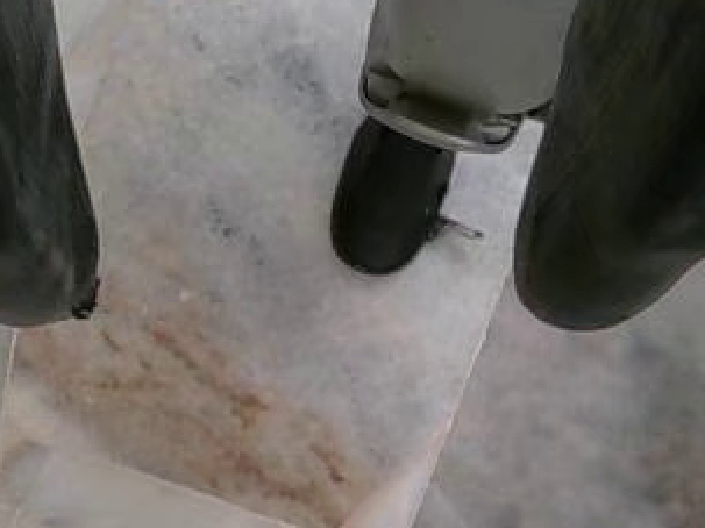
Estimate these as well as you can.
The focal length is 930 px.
depth of pixel column 182, row 333
Answer: 66.2 centimeters.
What is the distance between the camera and pixel column 508, row 475?
Answer: 66.0 centimeters.
Distance of pixel column 98, row 484 from the lens?
Answer: 64.4 centimeters.
How far away from the viewer does pixel column 680, row 498 sit?
Answer: 66.4 centimeters.
Report the depth value at pixel column 112, row 382.
Answer: 65.6 centimeters.
How far is pixel column 98, row 454 from me, looking through this camera?
Answer: 64.9 centimeters.
Give me the range from the camera to pixel column 613, row 505.
Answer: 66.1 centimeters.
